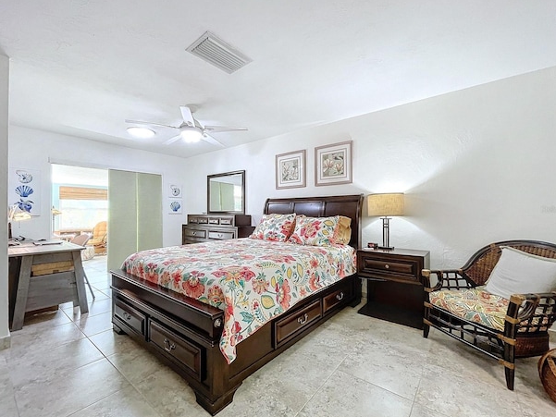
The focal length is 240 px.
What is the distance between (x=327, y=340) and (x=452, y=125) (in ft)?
9.19

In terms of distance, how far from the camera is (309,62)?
89.1 inches

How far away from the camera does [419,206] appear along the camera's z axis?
307cm

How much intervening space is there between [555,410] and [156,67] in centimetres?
398

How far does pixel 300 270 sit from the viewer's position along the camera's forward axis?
7.28ft

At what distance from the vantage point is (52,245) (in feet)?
10.6

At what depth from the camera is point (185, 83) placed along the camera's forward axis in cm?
264

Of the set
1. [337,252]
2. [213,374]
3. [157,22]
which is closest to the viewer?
[213,374]

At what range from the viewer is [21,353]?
6.96 feet

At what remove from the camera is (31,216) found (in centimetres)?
398

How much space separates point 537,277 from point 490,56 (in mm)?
1959

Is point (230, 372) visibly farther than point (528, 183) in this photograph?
No

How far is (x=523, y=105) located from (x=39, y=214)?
675 cm

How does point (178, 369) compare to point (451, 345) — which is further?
point (451, 345)

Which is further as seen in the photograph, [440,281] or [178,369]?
[440,281]

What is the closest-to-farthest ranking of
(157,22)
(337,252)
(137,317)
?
(157,22), (137,317), (337,252)

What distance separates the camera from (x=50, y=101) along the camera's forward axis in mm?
3091

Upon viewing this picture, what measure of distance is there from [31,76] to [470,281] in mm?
5024

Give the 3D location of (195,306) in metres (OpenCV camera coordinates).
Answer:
(-0.54, 0.64, 1.60)

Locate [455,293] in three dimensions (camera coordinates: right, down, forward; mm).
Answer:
(1653, 792, 2241)

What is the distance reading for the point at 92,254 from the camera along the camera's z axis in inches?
270

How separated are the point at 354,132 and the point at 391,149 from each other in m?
0.61

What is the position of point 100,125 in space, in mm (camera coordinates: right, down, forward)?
(-2847, -1334, 3930)
